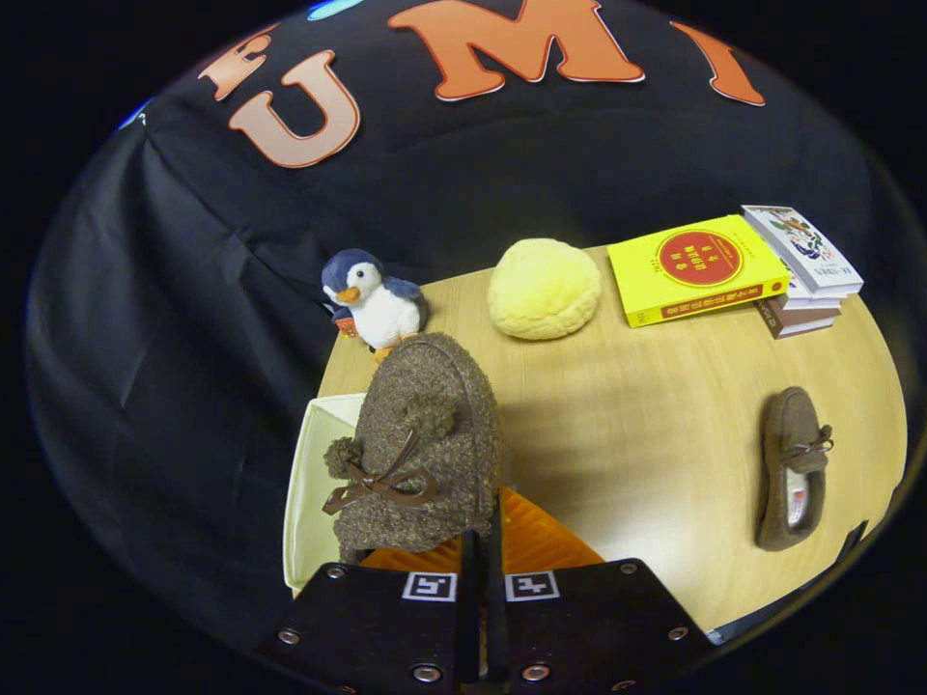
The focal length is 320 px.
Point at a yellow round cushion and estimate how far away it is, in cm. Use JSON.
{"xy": [545, 287], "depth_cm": 39.8}
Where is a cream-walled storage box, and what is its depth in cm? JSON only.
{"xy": [311, 483], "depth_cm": 31.4}
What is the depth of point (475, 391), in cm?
14.2
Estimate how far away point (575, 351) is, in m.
0.452
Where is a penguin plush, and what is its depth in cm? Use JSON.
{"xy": [368, 299], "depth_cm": 48.8}
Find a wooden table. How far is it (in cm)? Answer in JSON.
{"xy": [628, 434], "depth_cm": 36.0}
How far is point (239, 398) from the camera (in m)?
0.681
